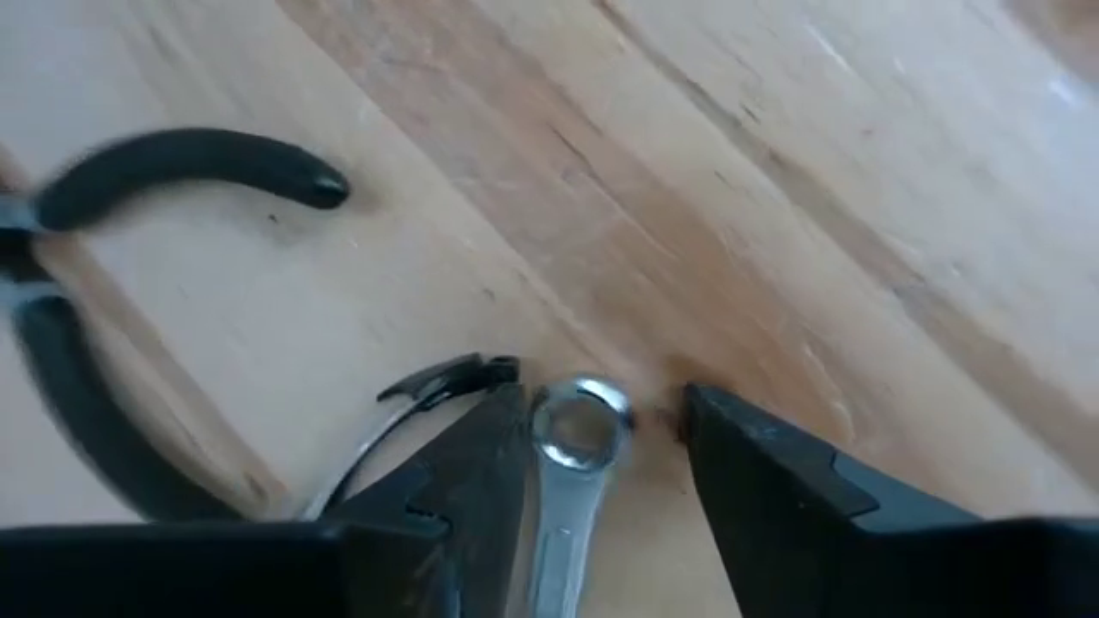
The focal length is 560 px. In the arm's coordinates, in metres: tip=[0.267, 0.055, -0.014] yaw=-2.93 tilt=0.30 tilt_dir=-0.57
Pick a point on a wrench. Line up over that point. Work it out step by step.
Wrench: pixel (570, 450)
Where the gripper would land: (613, 405)
Gap right in the image ≈ -0.007 m
Gap up in the image ≈ -0.007 m
Image right, in the arm's axes = (cos(yaw), sin(yaw)) = (cos(-2.93), sin(-2.93)) = (-0.978, -0.210)
Image up, in the arm's axes = (-sin(yaw), cos(yaw)) = (0.210, -0.978)
Move = gap right × image right + gap up × image up = -0.007 × (-0.978, -0.210) + (-0.007) × (0.210, -0.978) = (0.005, 0.008) m
Goal = tip + move = (0.267, 0.055) + (0.005, 0.008) = (0.272, 0.063) m
Length of the move = √(0.005² + 0.008²) = 0.009 m
Lined up to begin with (within 0.02 m)? 0.009 < 0.02, so yes
